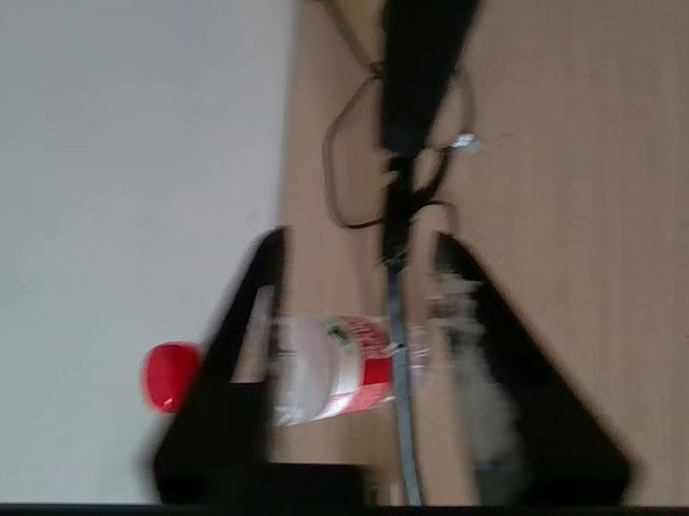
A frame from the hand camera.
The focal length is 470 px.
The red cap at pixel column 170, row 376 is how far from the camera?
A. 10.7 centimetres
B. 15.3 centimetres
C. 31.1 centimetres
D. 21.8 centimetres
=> D.
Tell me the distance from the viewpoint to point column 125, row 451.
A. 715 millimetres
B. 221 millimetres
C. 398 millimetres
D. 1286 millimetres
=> C.
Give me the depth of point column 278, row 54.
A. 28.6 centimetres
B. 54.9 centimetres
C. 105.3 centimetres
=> B.
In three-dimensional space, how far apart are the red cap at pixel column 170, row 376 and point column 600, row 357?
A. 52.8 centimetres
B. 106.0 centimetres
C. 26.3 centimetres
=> C.
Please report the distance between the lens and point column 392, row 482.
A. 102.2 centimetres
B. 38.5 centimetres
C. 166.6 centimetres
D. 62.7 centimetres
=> B.
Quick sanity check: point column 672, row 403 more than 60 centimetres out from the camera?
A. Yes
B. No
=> B.
